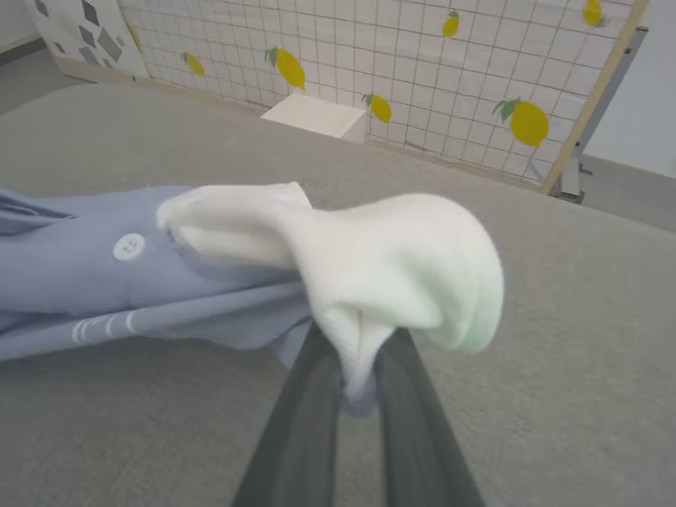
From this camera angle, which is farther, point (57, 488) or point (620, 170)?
point (620, 170)

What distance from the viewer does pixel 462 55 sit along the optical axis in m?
0.685

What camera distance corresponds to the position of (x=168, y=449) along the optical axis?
177 mm

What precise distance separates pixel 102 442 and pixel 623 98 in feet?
3.474

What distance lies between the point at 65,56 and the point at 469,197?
1.641 m

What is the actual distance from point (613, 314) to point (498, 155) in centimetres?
65.3

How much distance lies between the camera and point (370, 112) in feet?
2.859

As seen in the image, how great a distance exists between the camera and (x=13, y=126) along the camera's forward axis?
0.416 m

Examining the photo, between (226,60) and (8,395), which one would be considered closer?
(8,395)

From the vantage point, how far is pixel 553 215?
30.2cm

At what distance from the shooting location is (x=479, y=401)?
188 mm

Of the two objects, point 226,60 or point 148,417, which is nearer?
point 148,417

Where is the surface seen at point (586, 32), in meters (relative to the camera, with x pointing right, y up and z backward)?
(0.428, 0.382, -0.568)

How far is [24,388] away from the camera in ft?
0.648

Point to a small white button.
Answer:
(128, 248)

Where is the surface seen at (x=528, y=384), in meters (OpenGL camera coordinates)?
(0.109, -0.075, -0.194)

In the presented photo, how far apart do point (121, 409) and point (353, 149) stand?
298mm

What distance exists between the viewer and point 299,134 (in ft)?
1.268
